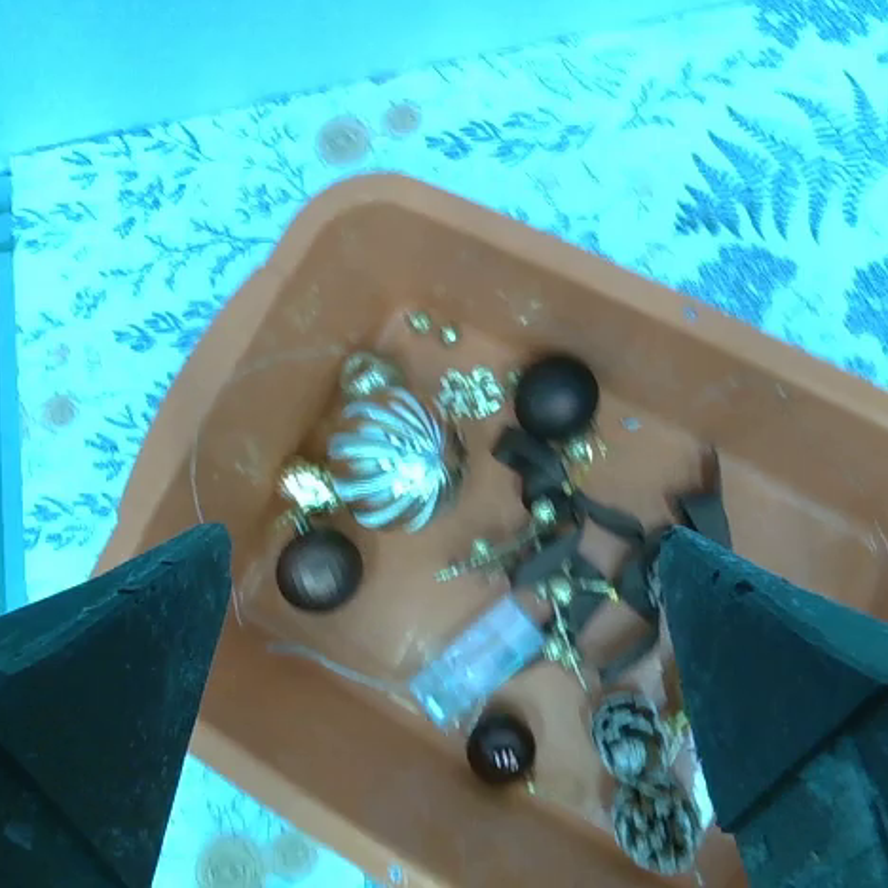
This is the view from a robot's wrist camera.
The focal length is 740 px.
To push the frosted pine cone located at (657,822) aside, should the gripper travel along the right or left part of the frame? right
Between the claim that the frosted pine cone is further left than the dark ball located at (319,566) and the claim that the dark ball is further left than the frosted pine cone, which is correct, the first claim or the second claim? the second claim
